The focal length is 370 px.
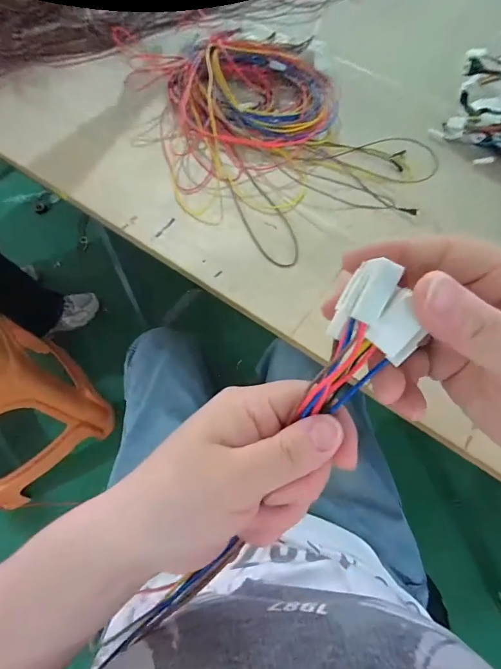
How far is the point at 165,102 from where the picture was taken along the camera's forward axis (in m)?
0.567

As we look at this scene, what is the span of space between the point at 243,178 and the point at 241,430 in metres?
0.433

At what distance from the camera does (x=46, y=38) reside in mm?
641

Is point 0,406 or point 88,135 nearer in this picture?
point 88,135

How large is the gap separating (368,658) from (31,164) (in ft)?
2.046

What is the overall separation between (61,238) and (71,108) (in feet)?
3.286

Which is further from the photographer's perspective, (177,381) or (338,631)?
(177,381)

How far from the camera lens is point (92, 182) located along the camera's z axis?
0.500m

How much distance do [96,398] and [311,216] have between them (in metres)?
0.731

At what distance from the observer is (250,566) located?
0.292 metres

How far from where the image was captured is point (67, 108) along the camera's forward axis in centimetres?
55.7

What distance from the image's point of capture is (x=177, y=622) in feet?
0.656

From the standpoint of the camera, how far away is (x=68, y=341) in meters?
1.125

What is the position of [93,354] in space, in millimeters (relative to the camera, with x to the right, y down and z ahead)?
(-500, 65, 1169)

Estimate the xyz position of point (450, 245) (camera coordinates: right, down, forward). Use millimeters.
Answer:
(81, -36, 148)

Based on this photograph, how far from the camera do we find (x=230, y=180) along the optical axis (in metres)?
0.508

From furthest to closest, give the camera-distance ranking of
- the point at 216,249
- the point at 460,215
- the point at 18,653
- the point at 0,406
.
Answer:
the point at 0,406
the point at 460,215
the point at 216,249
the point at 18,653

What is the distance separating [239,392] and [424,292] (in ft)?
0.290

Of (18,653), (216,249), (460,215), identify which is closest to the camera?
(18,653)

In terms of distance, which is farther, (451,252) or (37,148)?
(37,148)

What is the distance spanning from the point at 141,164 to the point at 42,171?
0.133 meters

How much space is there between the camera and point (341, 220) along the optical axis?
0.483 metres

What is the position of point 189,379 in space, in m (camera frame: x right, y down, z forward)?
(-0.088, 0.065, 0.532)
